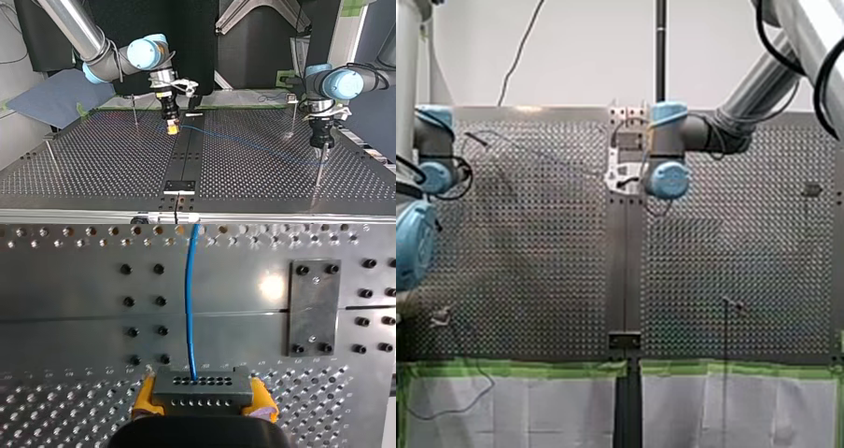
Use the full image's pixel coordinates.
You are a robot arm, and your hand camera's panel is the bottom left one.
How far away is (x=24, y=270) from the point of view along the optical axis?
0.258 meters

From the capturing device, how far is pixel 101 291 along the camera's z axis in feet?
0.881

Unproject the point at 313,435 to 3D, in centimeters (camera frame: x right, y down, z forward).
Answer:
(13.3, 10.7, 33.0)

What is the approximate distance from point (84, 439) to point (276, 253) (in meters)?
0.278

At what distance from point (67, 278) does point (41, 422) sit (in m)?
0.153

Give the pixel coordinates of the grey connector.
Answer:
(201, 386)

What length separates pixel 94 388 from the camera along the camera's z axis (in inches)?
11.49

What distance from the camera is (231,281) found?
0.910ft

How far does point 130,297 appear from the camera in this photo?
0.272m

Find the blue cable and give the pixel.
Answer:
(189,302)

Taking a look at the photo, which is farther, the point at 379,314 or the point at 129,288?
the point at 379,314

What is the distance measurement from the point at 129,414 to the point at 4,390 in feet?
0.414

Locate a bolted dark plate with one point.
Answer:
[312, 308]

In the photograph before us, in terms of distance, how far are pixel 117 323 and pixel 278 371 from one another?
0.177 m

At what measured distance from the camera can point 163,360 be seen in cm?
29.1

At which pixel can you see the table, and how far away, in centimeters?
(57, 420), 29.7 centimeters

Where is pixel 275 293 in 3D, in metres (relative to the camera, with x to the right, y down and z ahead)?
(0.077, -0.051, 0.284)

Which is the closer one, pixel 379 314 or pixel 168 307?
pixel 168 307

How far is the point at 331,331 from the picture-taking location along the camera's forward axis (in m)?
0.296

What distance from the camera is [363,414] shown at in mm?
329
